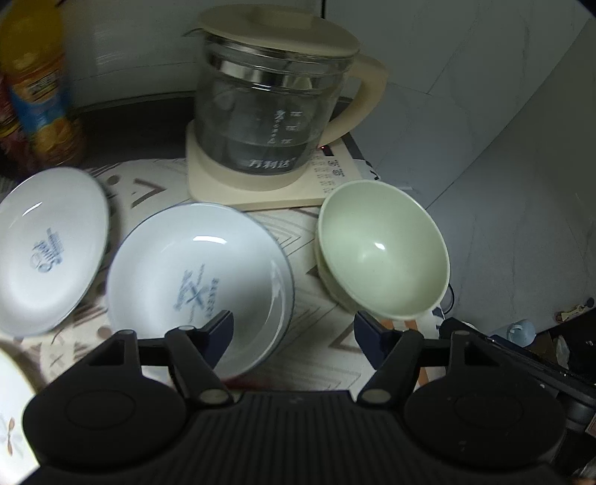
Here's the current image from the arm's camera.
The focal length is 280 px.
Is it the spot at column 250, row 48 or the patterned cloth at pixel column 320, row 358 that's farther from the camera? The patterned cloth at pixel column 320, row 358 is deeper.
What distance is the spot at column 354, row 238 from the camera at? Close to 320 mm.
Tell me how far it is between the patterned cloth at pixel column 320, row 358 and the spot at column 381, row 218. Somewhere around 169 mm.
